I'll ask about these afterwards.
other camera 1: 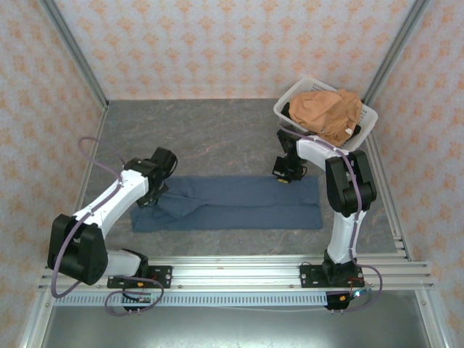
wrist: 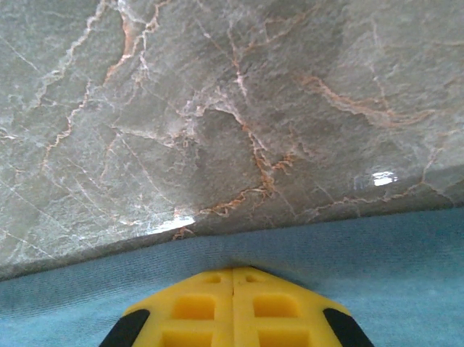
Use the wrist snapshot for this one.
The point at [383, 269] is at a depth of 0.074 m.
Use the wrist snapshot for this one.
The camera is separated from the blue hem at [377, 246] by 0.074 m.
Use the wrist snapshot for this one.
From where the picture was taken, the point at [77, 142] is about 0.079 m away.
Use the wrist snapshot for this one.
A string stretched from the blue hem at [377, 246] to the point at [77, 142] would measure 0.086 m.
